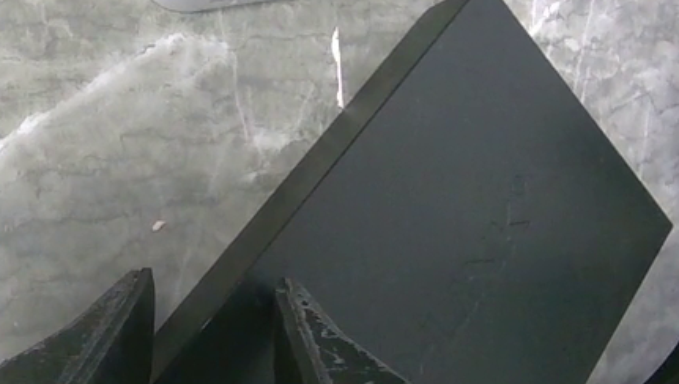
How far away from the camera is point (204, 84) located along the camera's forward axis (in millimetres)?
175

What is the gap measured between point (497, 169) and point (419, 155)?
0.084 feet

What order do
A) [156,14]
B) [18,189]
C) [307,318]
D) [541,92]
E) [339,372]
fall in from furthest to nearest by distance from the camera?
[541,92] > [156,14] > [18,189] > [307,318] > [339,372]

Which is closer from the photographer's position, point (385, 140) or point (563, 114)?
point (385, 140)

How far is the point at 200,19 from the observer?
6.92 inches

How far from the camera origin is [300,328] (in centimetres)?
11.0

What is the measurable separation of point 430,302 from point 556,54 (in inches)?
4.43

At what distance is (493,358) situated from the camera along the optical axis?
18.4cm

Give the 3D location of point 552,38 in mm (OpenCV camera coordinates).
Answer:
(70, -52, 242)

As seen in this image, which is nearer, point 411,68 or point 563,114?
point 411,68

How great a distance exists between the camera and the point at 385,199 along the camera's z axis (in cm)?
17.1

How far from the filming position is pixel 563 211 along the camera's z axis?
0.661ft

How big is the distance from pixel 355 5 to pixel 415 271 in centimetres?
8.1

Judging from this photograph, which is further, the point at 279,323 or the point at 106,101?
the point at 106,101

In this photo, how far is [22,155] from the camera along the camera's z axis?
149 millimetres

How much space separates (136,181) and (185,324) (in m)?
0.038

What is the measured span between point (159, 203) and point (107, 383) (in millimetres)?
87

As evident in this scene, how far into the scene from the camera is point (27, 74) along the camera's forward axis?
0.496ft

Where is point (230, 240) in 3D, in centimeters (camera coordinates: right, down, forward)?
(-2.8, 1.2, 17.4)

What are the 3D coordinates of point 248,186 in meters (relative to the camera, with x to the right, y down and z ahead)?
(-0.024, -0.001, 0.178)

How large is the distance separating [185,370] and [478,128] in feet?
0.326

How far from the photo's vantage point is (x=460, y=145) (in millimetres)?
184

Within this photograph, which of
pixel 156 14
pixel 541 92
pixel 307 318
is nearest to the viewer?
pixel 307 318
